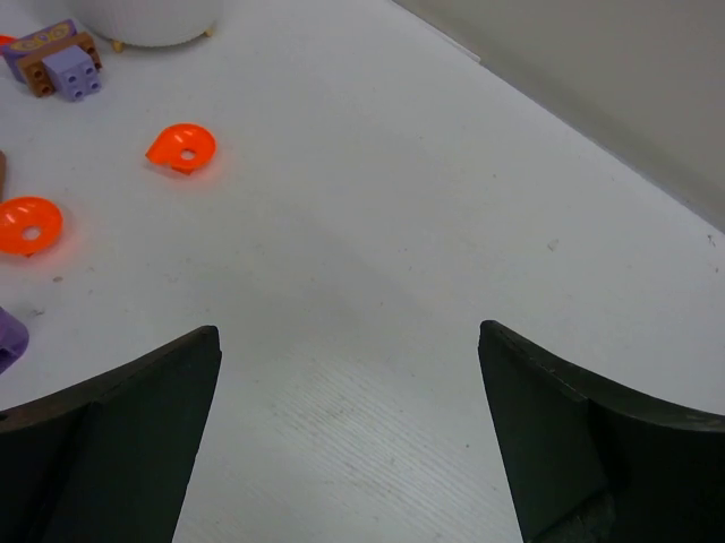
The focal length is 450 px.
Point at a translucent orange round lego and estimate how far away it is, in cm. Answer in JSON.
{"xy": [185, 146], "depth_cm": 37.4}
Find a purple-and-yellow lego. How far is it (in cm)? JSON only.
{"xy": [20, 50], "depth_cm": 35.9}
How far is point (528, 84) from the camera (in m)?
0.556
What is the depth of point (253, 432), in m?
0.307
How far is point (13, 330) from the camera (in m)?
0.276
